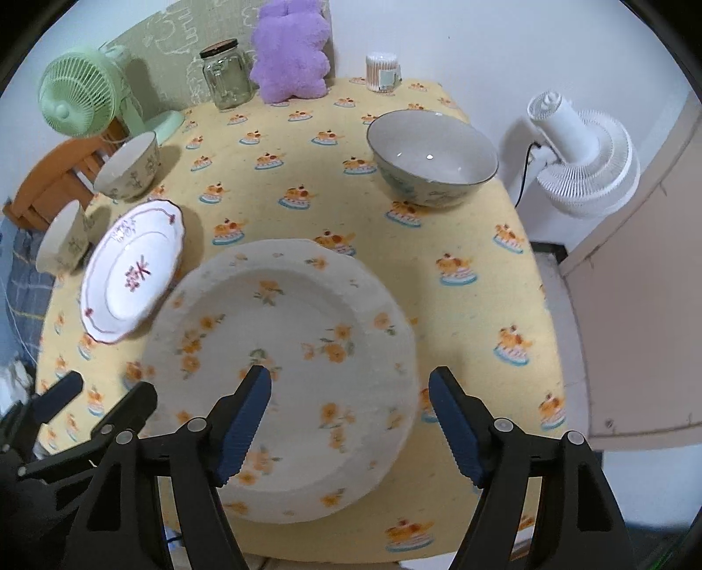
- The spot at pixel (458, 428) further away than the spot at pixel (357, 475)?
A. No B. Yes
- A
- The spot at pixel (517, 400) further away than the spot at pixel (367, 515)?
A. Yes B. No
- A
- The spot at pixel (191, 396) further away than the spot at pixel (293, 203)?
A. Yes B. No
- B
